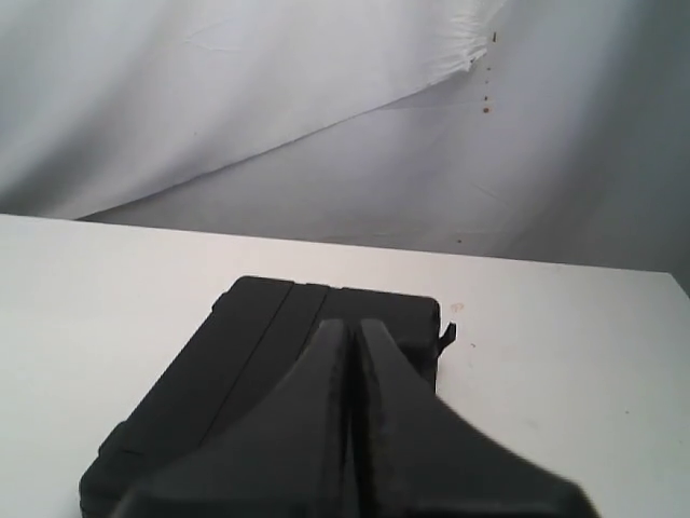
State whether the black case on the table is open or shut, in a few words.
It looks shut.
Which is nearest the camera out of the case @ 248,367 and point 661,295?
the case @ 248,367
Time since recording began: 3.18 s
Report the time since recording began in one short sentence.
The time since recording began is 3.18 s.
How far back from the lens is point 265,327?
48.8 cm
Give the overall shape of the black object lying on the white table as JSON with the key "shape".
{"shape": "rectangular"}
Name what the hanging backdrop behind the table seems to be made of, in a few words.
Fabric or plastic sheeting
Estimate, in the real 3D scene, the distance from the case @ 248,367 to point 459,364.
21.3 cm
